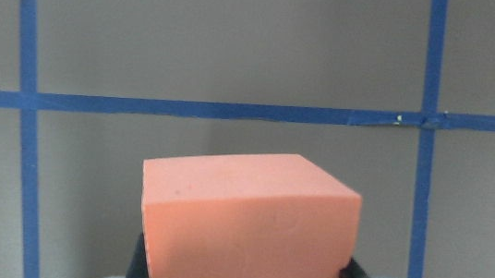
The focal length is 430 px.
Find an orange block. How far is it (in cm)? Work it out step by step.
Position in the image: (249, 234)
Edges: (148, 263), (346, 263)
Apparent size = 346 - 148 = 198 px
Actual size ≈ 5.8 cm
Distance = focal length * actual size / apparent size = 430 * 5.8 / 198 = 12.6 cm
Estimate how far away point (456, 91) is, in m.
0.27
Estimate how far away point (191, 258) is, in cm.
12.4
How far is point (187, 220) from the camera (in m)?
0.12
